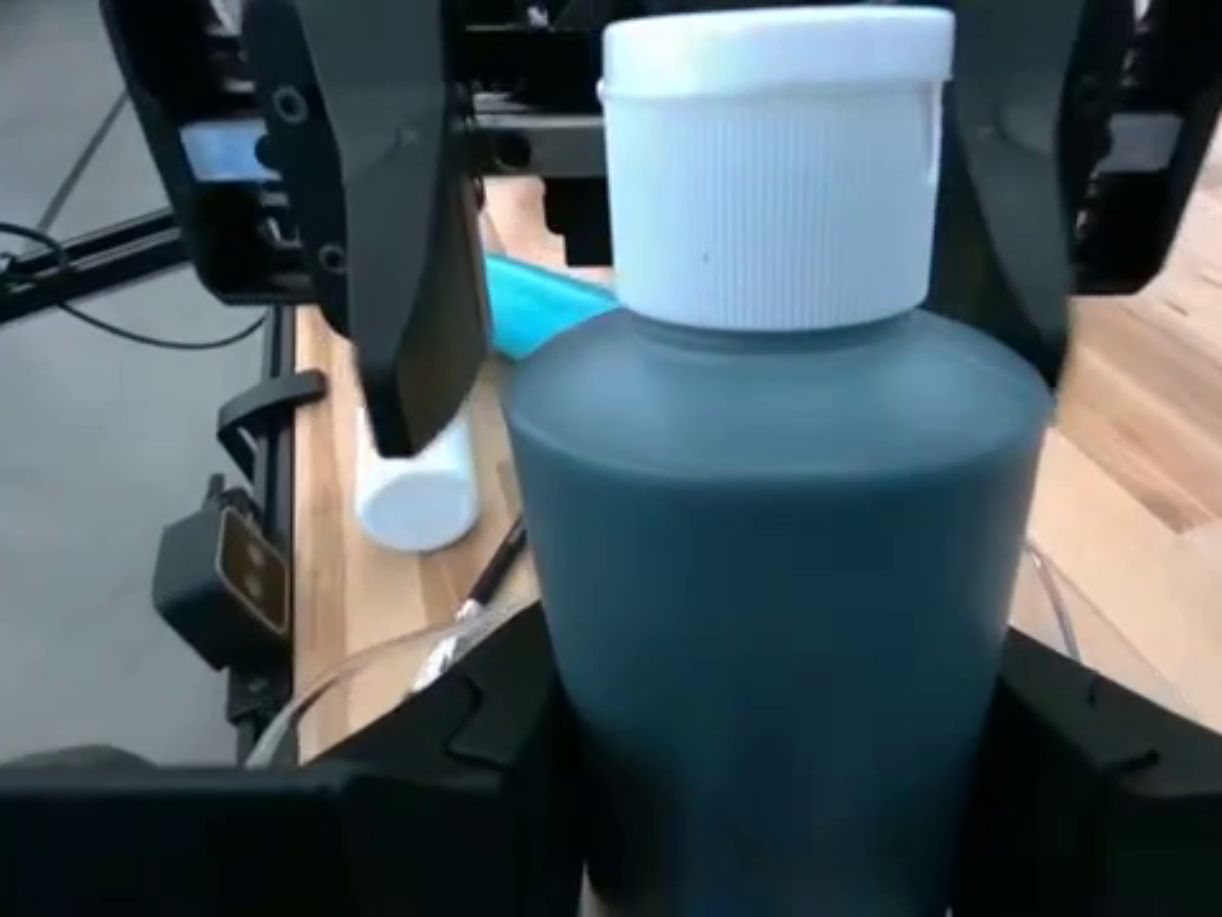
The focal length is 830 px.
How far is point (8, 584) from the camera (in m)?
1.731
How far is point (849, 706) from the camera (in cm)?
6.5
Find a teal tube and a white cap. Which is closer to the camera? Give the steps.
Teal tube: at (543, 301), depth ≈ 40.3 cm
White cap: at (767, 103), depth ≈ 5.7 cm
Comparison: 5.7 < 40.3
Closer: white cap
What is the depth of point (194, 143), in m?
0.140
